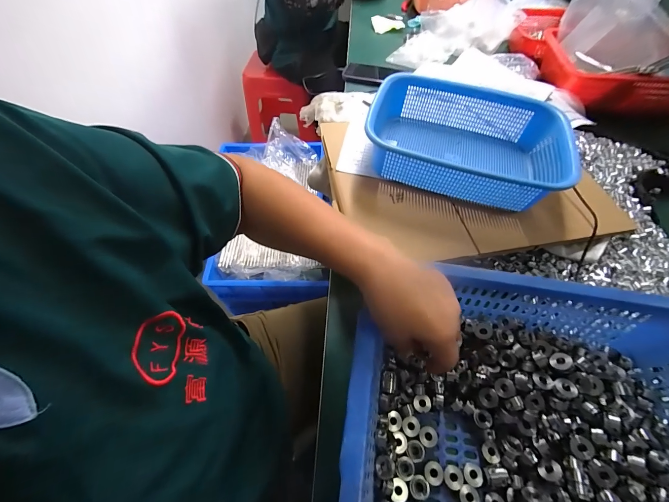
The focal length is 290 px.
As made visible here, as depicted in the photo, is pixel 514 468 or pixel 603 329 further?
pixel 603 329

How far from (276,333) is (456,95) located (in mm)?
516

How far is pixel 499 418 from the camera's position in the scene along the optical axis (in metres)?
0.311

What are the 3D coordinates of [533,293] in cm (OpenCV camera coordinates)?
(21.8, 4.6, 31.3)

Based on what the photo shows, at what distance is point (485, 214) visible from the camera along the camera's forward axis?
420 millimetres

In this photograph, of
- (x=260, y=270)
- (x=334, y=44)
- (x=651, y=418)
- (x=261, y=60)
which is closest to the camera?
(x=651, y=418)

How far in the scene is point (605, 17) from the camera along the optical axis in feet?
1.884

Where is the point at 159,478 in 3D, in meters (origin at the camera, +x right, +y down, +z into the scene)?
(-0.099, 0.129, 0.162)

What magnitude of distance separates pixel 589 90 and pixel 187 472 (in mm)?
884

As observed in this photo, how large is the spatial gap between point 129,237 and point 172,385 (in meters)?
0.096

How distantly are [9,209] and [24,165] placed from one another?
0.025 m

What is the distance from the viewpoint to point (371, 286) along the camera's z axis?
0.253 meters

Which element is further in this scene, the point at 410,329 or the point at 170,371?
the point at 410,329

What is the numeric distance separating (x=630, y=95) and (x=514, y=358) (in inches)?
24.93

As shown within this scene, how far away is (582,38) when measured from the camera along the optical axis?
24.21 inches

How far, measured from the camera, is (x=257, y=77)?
4.298 feet

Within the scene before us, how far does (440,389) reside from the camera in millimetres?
331

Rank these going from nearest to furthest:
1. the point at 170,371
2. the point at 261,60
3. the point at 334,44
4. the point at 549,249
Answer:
1. the point at 170,371
2. the point at 549,249
3. the point at 334,44
4. the point at 261,60

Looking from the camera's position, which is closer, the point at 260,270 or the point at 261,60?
the point at 260,270

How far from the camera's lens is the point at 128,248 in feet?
0.576

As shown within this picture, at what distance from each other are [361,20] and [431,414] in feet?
3.938

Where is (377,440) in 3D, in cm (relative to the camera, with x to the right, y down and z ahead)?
(4.3, 19.0, 28.7)

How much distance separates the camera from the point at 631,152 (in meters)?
0.552
